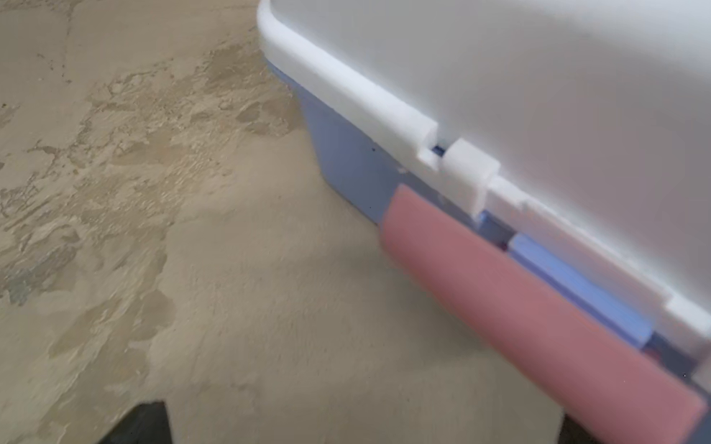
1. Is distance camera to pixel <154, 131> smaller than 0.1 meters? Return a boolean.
false
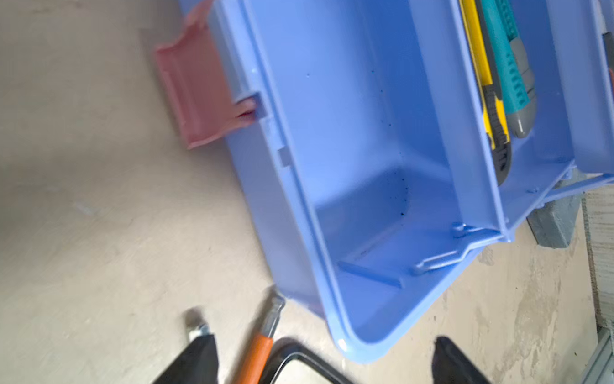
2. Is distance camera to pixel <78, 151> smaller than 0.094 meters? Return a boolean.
false
